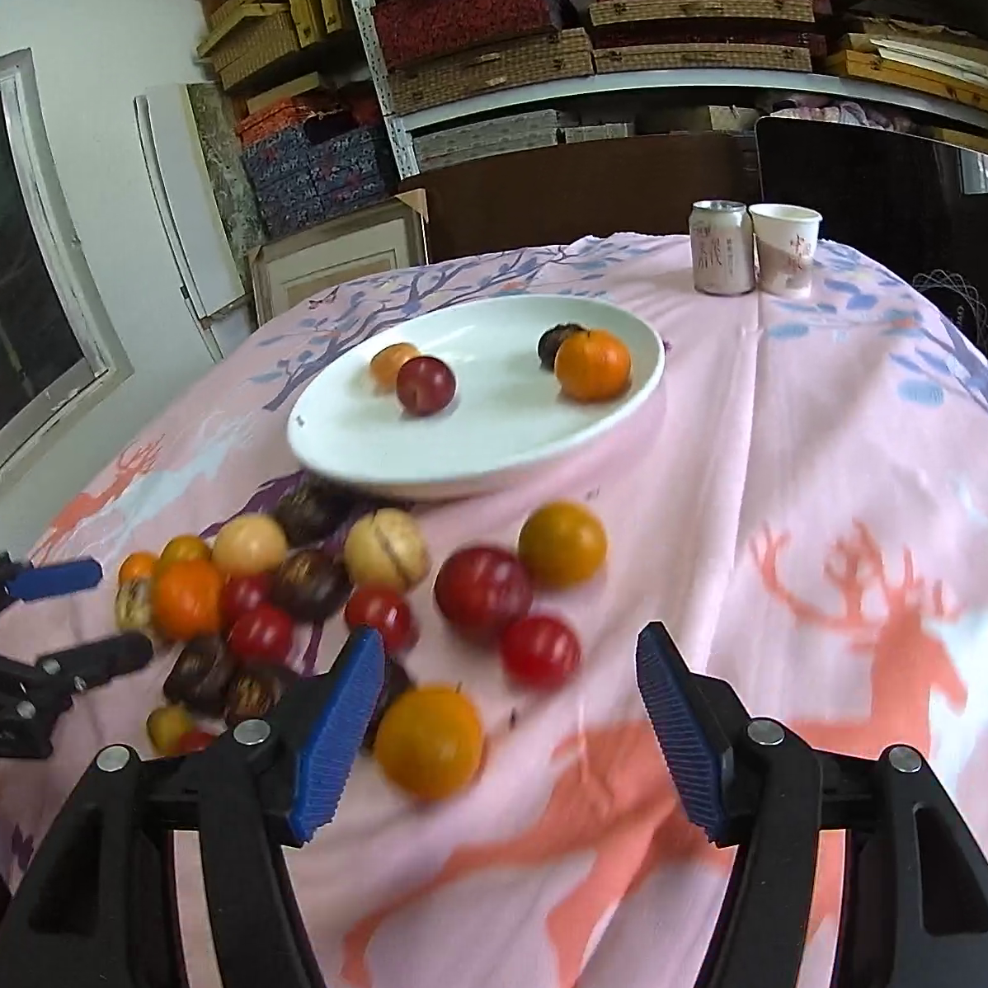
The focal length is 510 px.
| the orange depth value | 146 mm |
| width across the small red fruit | 30 mm |
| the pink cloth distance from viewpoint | 225 mm |
